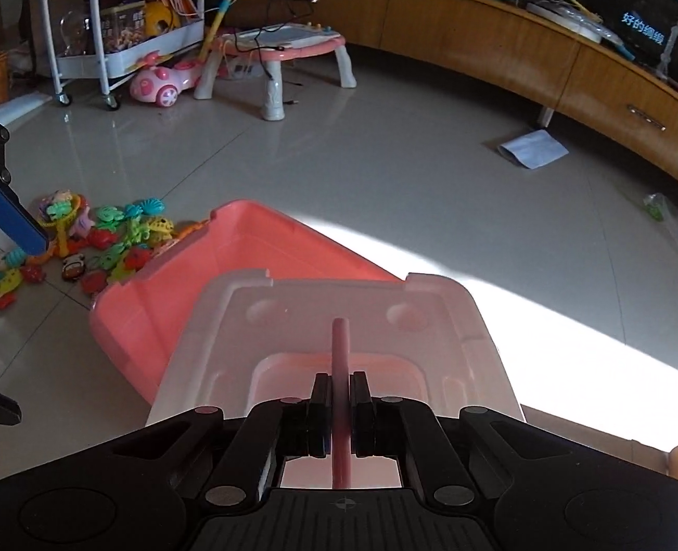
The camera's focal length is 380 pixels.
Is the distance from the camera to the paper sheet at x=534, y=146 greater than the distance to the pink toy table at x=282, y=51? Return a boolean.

true

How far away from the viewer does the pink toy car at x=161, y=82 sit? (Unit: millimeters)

772 mm

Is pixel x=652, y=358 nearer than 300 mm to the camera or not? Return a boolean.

false

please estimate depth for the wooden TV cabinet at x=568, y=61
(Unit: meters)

0.769 m

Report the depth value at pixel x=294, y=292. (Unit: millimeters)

217 mm

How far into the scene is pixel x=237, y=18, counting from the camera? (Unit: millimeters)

989 mm

